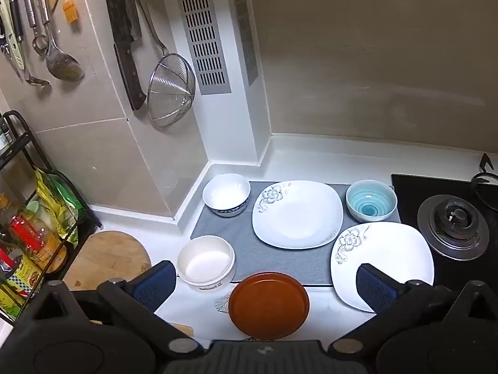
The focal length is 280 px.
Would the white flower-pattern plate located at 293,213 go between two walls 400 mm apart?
yes

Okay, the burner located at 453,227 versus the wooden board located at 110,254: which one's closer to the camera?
The burner.

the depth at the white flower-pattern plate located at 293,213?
About 668 mm from the camera.

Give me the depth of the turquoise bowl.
663 mm or so.

